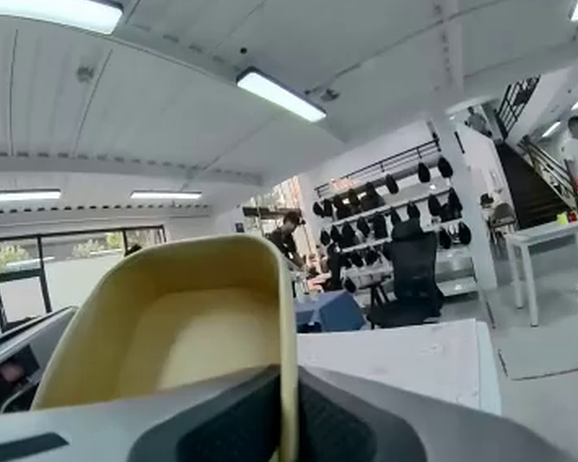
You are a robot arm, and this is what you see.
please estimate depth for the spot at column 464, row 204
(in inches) 111.9 in
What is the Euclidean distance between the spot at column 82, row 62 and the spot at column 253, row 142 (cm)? 246.6 cm
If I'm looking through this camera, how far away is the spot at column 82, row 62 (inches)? 53.8 in
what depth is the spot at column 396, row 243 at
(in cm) 220.3 cm
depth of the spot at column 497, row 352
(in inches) 56.5 in
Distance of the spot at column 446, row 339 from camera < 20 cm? nope
